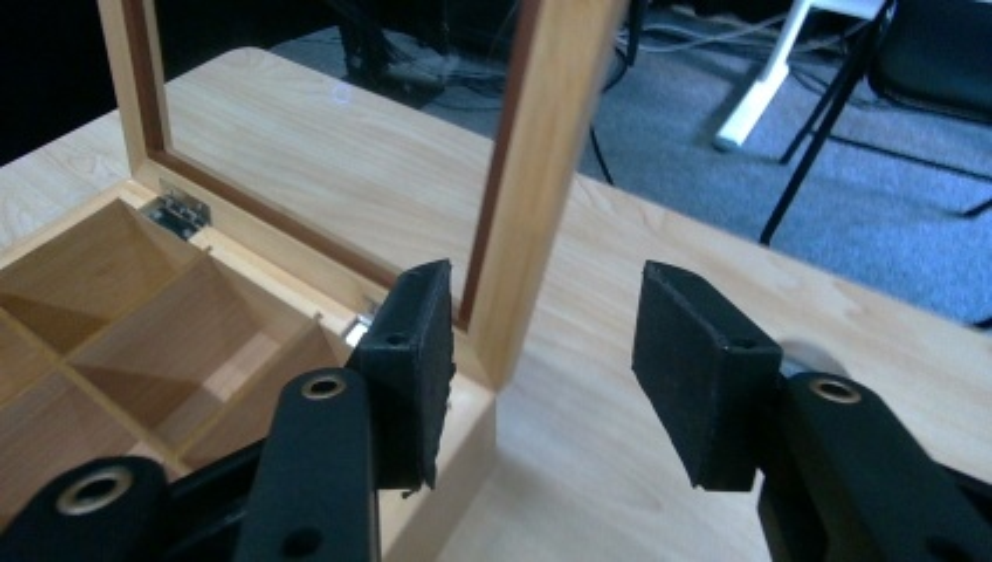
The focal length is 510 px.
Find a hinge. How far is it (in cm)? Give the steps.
Pixel: (181, 214)
Endpoints: (168, 227), (188, 196)
Apparent span = √((188 − 168)² + (227 − 196)²) = 37 px
Real span ≈ 1.8 cm
Distance from the camera = focal length × real span ÷ apparent span = 510 × 1.8 ÷ 37 = 24.8 cm
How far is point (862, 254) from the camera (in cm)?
110.3
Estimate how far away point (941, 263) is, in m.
1.085
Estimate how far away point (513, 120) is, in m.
0.145
